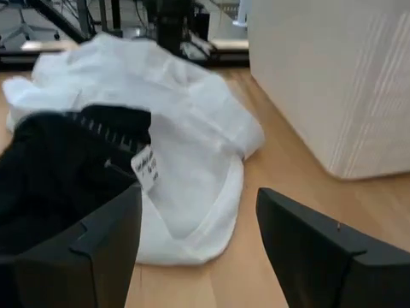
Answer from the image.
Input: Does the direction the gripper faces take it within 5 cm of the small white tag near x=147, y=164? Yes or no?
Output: no
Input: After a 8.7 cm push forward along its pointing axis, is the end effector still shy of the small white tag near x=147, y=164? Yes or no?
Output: yes
